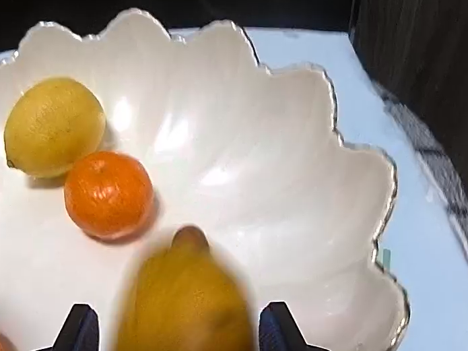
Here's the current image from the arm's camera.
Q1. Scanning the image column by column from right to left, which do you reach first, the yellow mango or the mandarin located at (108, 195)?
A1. The yellow mango.

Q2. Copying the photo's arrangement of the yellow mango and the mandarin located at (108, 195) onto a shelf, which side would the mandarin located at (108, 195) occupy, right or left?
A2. Left.

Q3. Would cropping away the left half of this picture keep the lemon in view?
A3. No.

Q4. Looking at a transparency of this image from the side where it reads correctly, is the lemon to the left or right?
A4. Left.

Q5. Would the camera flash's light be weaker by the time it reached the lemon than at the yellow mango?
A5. Yes.

